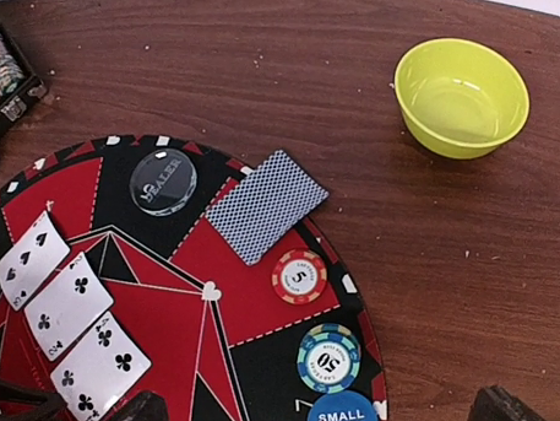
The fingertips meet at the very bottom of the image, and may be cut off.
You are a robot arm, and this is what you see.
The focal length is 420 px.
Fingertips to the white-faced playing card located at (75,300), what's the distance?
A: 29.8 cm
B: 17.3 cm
A
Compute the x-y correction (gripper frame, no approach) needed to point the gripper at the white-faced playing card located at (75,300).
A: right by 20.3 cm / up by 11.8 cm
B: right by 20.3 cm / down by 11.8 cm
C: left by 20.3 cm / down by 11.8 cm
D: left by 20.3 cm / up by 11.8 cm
C
